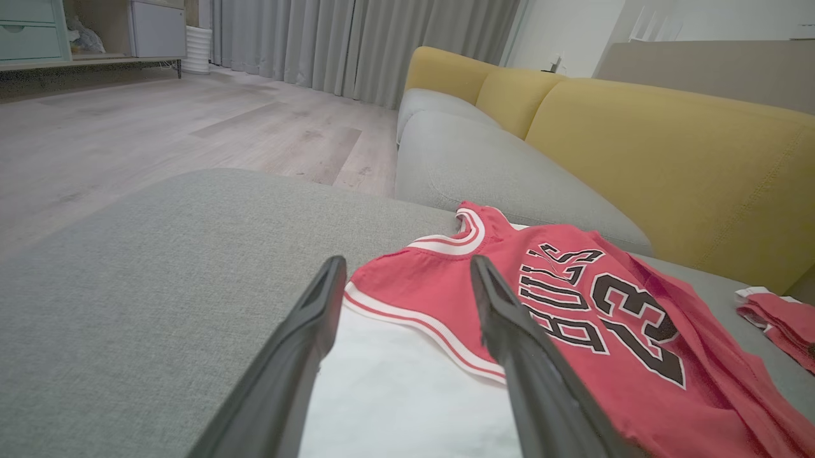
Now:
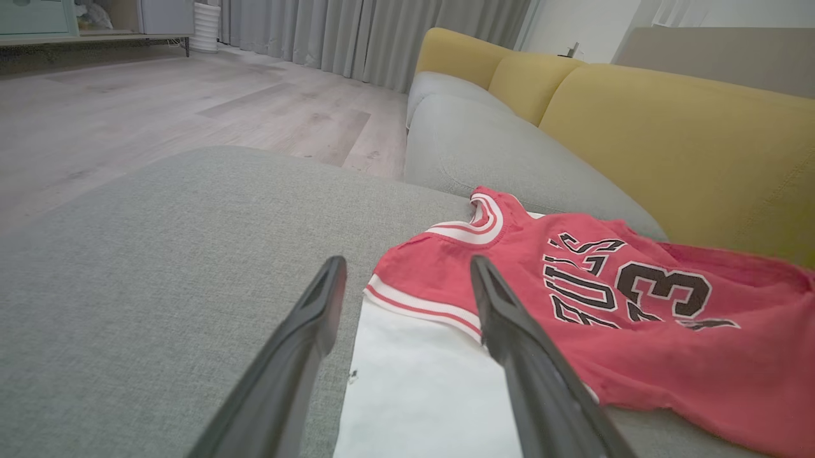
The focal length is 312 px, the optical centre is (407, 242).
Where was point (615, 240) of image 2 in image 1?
[594, 251]
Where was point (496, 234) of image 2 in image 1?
[477, 245]
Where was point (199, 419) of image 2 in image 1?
[197, 430]
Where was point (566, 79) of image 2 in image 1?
[550, 93]
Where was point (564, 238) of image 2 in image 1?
[545, 248]
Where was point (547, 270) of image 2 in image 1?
[523, 279]
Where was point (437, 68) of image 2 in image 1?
[426, 85]
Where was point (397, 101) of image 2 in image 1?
[387, 117]
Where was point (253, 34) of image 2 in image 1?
[245, 55]
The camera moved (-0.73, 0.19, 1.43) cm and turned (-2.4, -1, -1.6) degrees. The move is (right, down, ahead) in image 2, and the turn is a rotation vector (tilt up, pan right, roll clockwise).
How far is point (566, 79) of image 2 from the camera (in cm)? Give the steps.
Same point in image 1: (550, 93)
Lens distortion: small
With the camera's turn undone = (550, 93) rotated by (2.4, 1, 1.6) degrees = (564, 80)
Shift in x = 564 − 566 = -2 px, too small to triangulate
Depth ≈ 140.2 cm
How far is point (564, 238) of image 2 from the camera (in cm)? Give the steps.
Same point in image 1: (545, 248)
Lens distortion: small
With the camera's turn undone = (545, 248) rotated by (2.4, 1, 1.6) degrees = (551, 239)
Shift in x = 551 − 564 = -13 px
Pixels from centre = 551 − 407 = 144 px
Depth = (focal length × move right − pixels from centre × move ahead) ÷ shift = (312 × (-0.73) − 144 × 1.43) ÷ (-13) = (-227.76 − 205.92) ÷ (-13) = -433.68 ÷ (-13) = 33.4 cm
